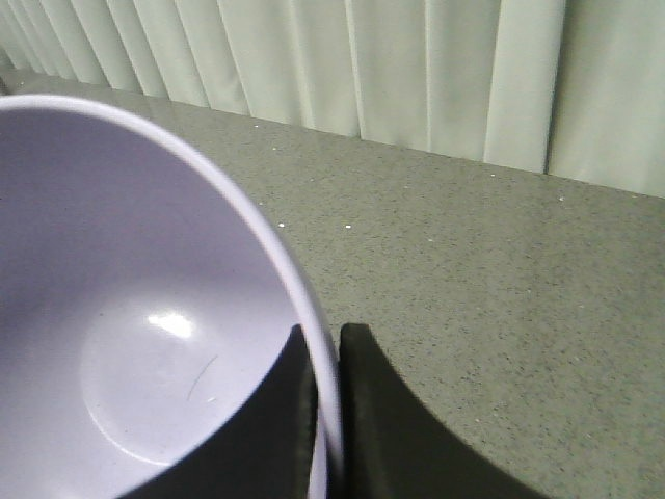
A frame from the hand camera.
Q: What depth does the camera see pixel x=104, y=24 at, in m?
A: Around 1.213 m.
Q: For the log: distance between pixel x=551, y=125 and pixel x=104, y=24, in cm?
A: Somewhere around 102.2 cm.
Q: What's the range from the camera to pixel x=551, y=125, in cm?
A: It's 73.8 cm away.
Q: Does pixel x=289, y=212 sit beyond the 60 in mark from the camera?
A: no
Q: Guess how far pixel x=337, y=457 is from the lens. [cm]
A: 9.3 cm or so.
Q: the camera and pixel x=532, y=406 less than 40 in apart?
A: yes
